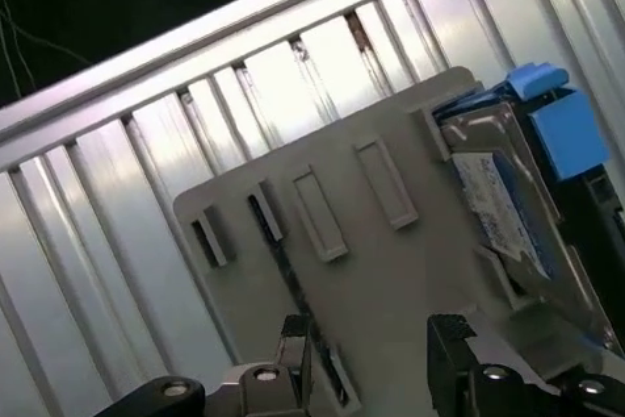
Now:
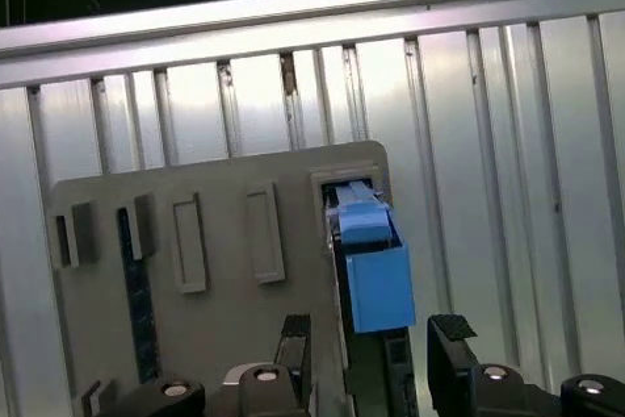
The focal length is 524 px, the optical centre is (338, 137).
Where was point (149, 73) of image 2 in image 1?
[228, 70]
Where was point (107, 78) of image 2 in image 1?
[191, 87]
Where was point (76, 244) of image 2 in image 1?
[218, 242]
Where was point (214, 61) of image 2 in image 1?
[286, 40]
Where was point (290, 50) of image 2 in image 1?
[353, 8]
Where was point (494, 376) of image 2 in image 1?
on the gripper
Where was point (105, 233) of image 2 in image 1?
[236, 229]
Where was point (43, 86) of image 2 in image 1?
[135, 112]
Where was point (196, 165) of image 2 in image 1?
[299, 140]
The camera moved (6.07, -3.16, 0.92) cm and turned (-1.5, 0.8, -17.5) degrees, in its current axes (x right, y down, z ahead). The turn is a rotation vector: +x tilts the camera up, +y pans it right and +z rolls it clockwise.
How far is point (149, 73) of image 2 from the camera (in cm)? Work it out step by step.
In image 1: (228, 70)
Lens distortion: small
Corrected for the turn = (228, 70) rotated by (1.5, -0.8, 17.5) degrees = (247, 25)
Parallax in x = 247 − 149 = 98 px
Pixels from centre = 247 − 338 = -91 px
Depth = (focal length × move right − pixels from centre × move ahead) / parallax = (524 × 6.07 − (-91) × 0.92) / 98 = (3180.68 − (-83.72)) / 98 = 3264.4 / 98 = 33.3 cm
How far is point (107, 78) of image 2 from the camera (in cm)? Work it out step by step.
In image 1: (191, 87)
Lens distortion: small
Corrected for the turn = (191, 87) rotated by (1.5, -0.8, 17.5) degrees = (207, 30)
Parallax in x = 207 − 107 = 100 px
Pixels from centre = 207 − 338 = -131 px
Depth = (focal length × move right − pixels from centre × move ahead) / parallax = (524 × 6.07 − (-131) × 0.92) / 100 = (3180.68 − (-120.52)) / 100 = 3301.2 / 100 = 33.0 cm
